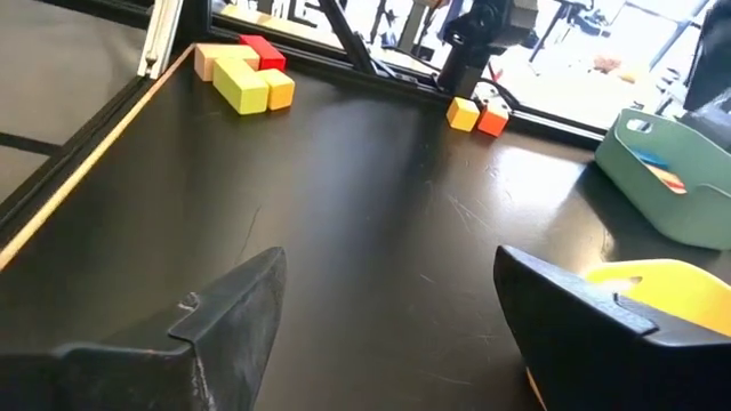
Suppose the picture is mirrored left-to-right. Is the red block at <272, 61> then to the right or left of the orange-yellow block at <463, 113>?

right

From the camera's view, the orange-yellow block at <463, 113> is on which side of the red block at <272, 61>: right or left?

right

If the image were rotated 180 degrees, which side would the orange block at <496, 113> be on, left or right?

left

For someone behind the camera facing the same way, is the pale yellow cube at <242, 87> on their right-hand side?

no

